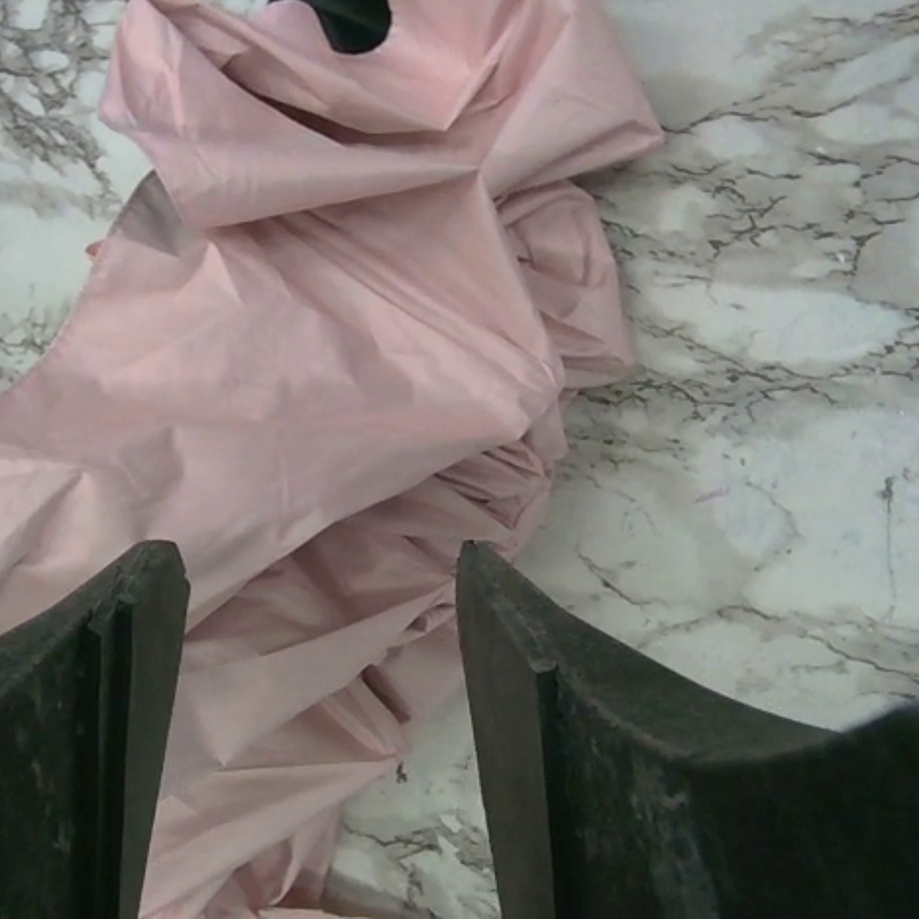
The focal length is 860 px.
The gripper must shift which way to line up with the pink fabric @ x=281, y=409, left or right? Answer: left
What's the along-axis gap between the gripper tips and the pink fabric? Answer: 7.4 cm
